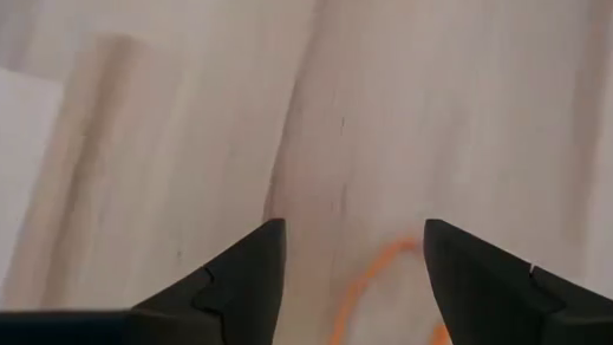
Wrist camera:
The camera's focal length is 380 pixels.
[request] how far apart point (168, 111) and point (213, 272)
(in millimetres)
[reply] 104 millimetres
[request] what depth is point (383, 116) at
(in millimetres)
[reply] 163 millimetres
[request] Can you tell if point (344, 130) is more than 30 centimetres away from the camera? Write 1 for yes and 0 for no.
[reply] 0
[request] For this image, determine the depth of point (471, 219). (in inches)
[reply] 6.2 inches
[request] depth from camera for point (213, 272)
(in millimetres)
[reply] 74 millimetres
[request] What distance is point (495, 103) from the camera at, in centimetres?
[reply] 16.4 centimetres
